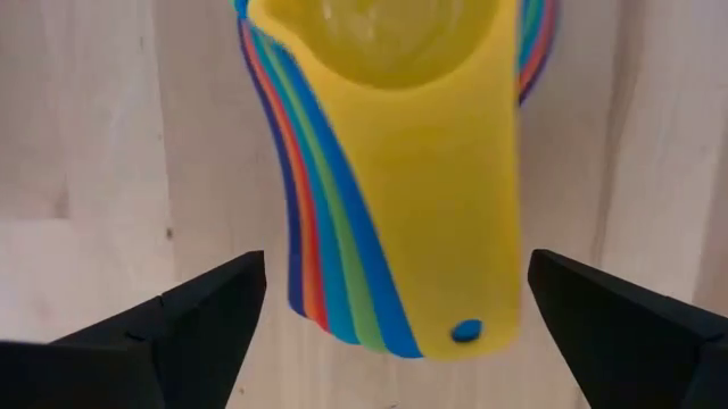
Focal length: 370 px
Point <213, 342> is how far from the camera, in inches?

~3.0in

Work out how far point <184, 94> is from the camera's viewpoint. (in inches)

~6.0in

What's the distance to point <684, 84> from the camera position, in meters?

~0.145m

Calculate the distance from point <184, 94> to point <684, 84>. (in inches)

~8.0in

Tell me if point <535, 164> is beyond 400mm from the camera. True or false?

false

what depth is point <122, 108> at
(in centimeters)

~15.3cm

